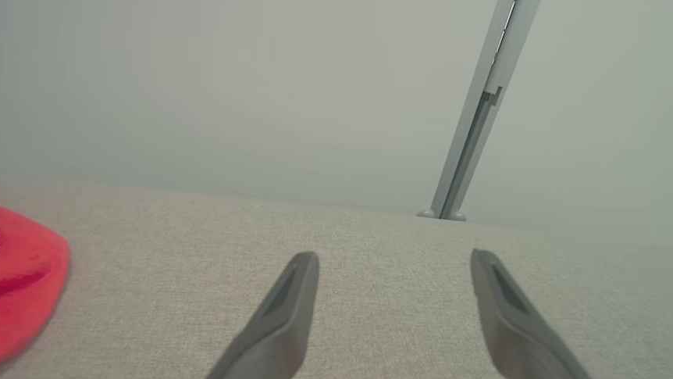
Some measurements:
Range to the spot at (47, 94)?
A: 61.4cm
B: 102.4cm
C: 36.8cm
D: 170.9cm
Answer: A
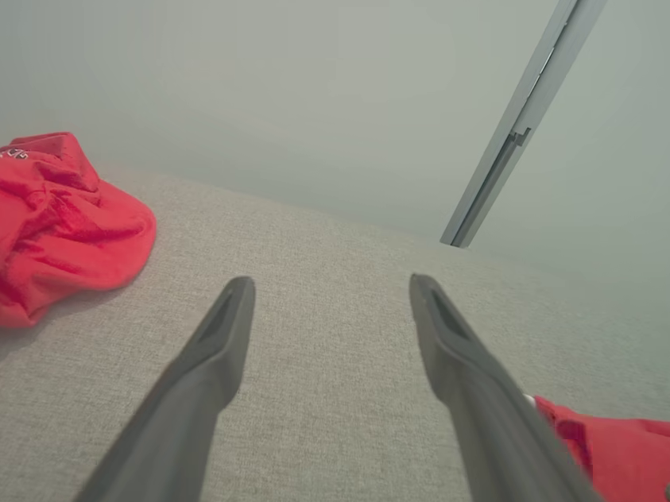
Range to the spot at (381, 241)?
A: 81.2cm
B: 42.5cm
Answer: B
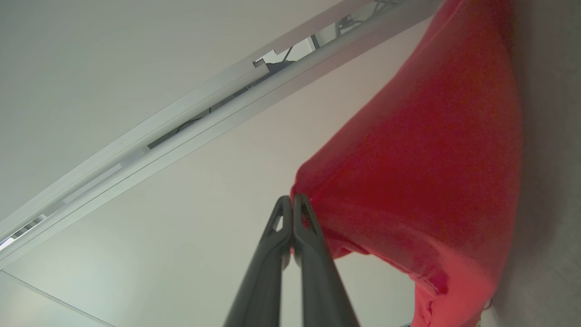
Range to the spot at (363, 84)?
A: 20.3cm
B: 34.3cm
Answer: B
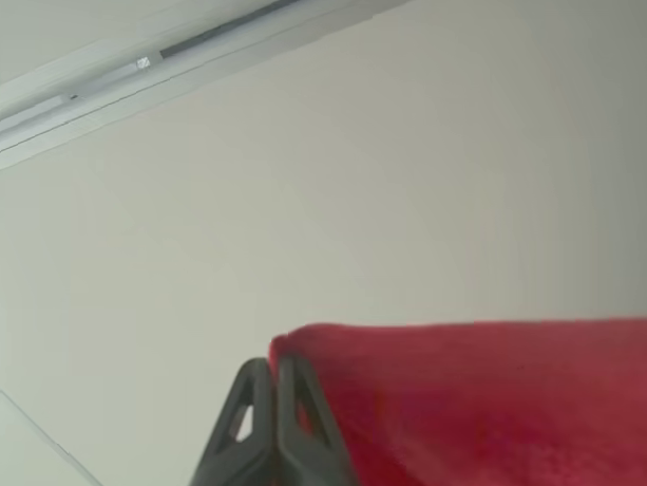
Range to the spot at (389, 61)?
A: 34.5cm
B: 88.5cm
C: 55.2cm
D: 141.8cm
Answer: C
